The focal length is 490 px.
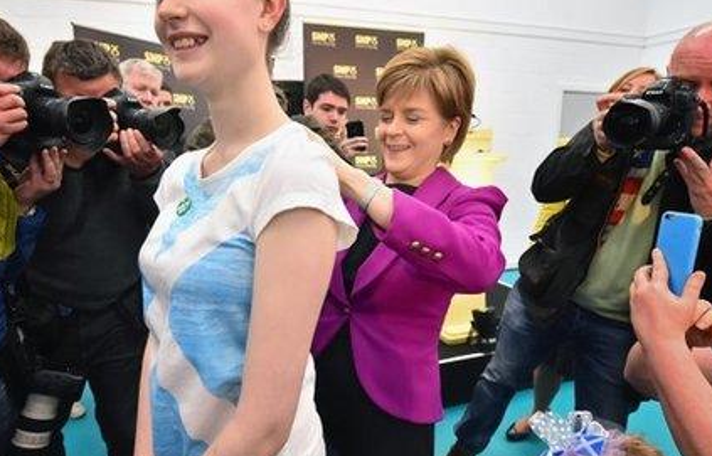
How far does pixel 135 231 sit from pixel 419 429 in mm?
1078

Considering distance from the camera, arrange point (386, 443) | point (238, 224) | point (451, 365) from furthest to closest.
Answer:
point (451, 365)
point (386, 443)
point (238, 224)

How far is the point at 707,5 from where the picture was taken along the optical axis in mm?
5738

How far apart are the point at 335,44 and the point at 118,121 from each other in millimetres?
3564

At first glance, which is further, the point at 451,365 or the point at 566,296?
the point at 451,365

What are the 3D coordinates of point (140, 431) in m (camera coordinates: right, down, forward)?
(-0.38, 0.36, 0.83)

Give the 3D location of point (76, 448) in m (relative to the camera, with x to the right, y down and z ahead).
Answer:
(-1.36, 1.07, 2.26)

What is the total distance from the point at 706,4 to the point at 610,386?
5856 mm

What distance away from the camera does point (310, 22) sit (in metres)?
4.66

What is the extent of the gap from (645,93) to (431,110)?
62 cm

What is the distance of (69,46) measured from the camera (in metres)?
1.48

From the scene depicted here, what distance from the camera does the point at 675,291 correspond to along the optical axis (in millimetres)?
1030

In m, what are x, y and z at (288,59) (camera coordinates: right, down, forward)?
(-0.65, -1.58, 4.62)

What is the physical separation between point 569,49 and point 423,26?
1.92 m

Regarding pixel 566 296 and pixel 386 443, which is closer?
pixel 386 443

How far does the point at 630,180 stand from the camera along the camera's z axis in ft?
5.33

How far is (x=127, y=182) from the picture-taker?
1559 mm

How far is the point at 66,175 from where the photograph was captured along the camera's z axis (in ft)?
4.74

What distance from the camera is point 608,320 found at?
167 centimetres

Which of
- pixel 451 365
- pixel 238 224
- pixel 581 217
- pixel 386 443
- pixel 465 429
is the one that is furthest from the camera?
pixel 451 365

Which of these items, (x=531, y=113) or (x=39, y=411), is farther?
(x=531, y=113)

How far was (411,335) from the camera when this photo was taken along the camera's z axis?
3.60 feet

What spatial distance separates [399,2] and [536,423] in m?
4.94
